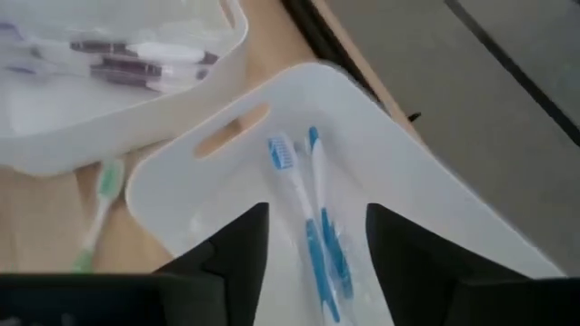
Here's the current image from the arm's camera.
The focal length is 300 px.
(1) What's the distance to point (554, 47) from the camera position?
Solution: 1.650 m
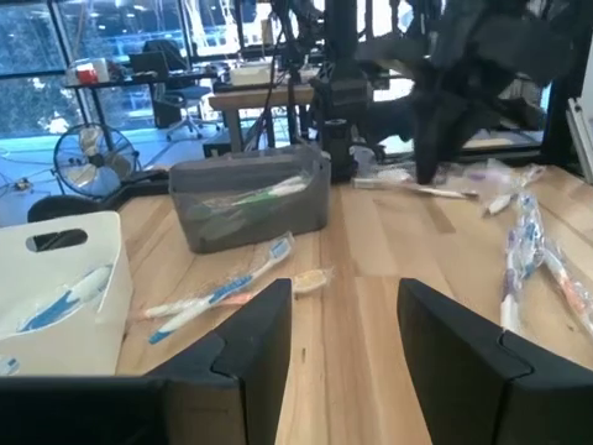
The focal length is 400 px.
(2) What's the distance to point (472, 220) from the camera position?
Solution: 0.494 m
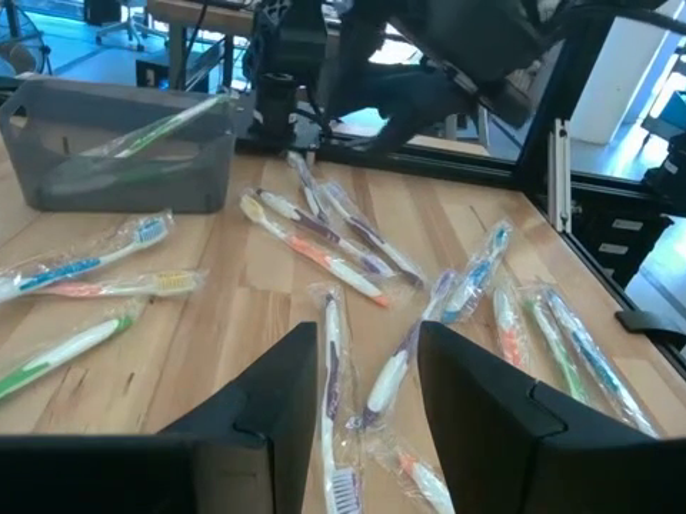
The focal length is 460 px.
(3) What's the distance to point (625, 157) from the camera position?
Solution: 3.635 m
